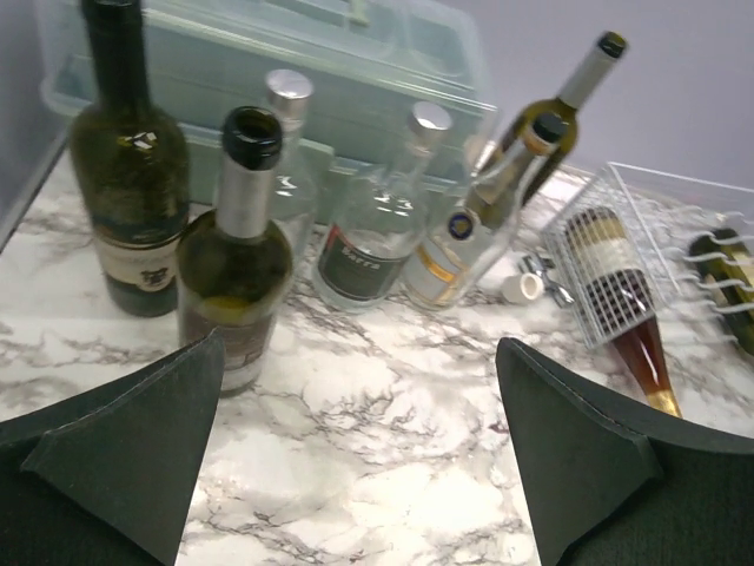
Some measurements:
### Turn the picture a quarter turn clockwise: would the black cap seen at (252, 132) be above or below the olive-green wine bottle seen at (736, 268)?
above

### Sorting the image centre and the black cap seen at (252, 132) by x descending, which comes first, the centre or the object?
the centre

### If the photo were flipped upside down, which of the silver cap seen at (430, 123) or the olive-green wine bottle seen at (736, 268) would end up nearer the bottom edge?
the silver cap

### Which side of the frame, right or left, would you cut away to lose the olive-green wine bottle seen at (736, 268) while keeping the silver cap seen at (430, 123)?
right

